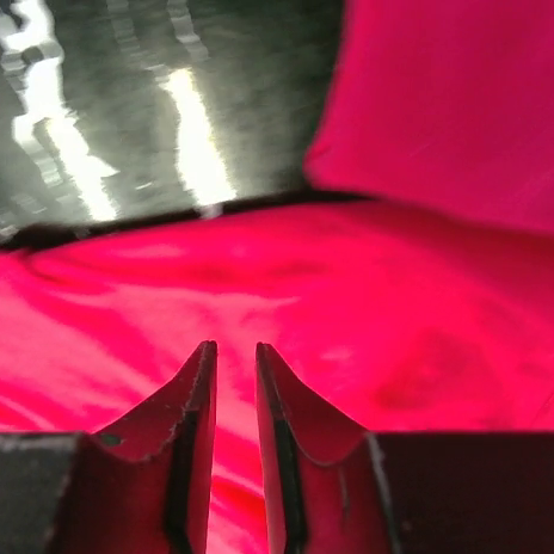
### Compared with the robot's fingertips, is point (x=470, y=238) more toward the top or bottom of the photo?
Point (x=470, y=238) is closer to the top edge than the robot's fingertips.

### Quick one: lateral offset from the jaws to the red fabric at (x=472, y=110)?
Roughly 2.3in right.

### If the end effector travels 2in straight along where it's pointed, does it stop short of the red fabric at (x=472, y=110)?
No.

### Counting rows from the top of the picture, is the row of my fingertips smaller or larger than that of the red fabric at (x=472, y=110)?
The row number is larger for the fingertips.

